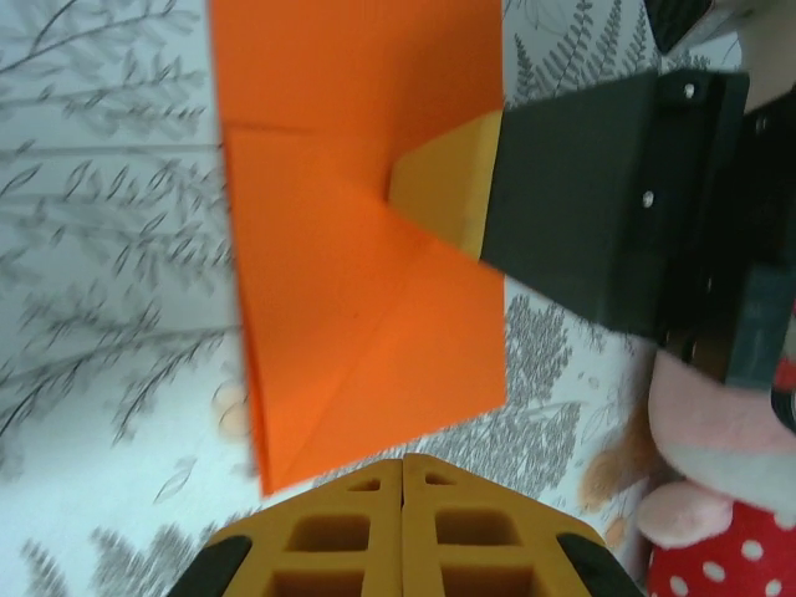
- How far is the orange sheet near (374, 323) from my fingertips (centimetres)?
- 6.3 centimetres.
